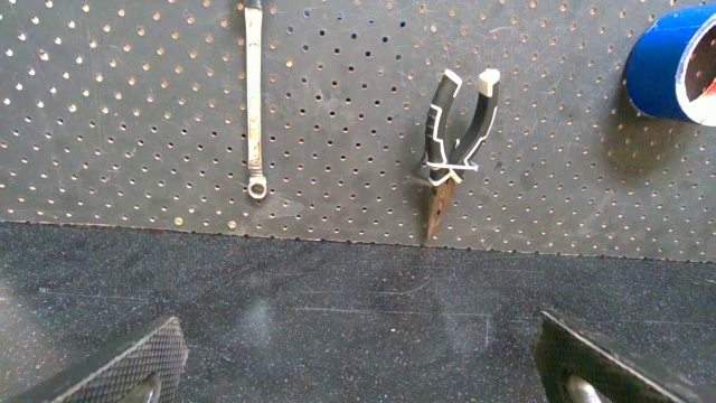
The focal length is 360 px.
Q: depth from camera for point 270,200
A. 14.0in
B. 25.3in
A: A
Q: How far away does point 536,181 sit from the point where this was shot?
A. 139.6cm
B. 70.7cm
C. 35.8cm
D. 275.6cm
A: C
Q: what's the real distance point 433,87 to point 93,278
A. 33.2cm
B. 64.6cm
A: A
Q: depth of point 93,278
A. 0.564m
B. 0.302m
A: B
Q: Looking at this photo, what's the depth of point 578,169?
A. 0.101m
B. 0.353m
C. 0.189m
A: B
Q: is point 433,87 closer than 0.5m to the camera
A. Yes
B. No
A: A
